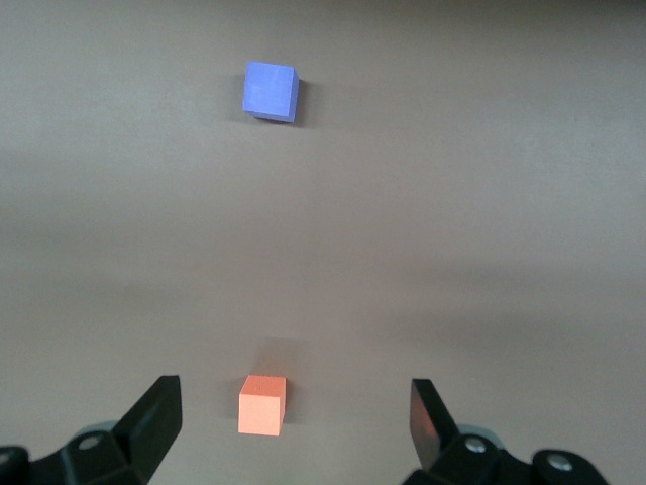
claw tip to the orange block at column 263, row 403 distance: 0.448 m
the purple block at column 270, row 91 vert. offset from the gripper's centerline, wrist cam: 0.212 m up
the purple block at column 270, row 91 left-right relation to gripper: left
fingertip plane to the purple block at column 270, row 91: 0.353 m
